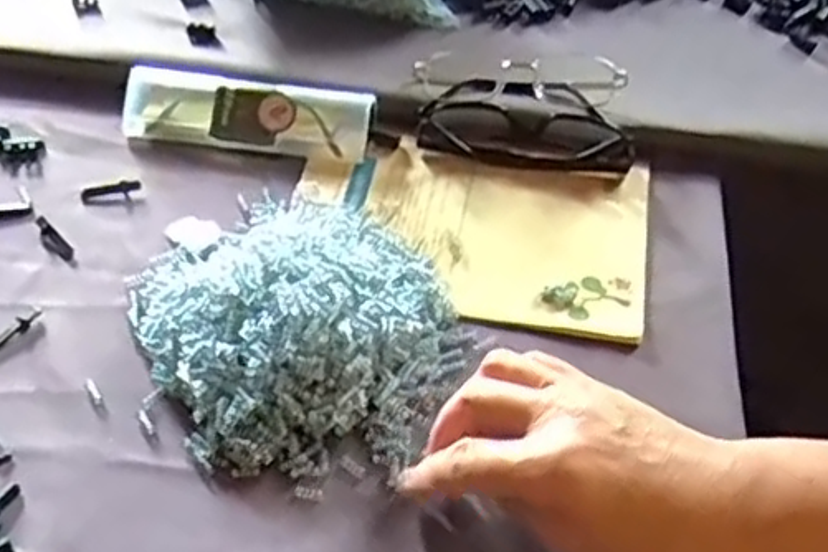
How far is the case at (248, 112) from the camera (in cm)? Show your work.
Edge pixels: (124, 100), (369, 130)
Actual span ≈ 15.3 cm
Span in the image = √((369 - 124)² + (130 - 100)²) = 247 px
Focal length ≈ 960 px
Distance = focal length × actual span / span in the image = 960 × 15.3 / 247 = 59.5 cm
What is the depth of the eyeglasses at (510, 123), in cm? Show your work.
Edge pixels: (415, 136), (630, 139)
Actual span ≈ 13.3 cm
Span in the image = √((630 - 415)² + (139 - 136)²) = 215 px
Distance = focal length × actual span / span in the image = 960 × 13.3 / 215 = 59.4 cm
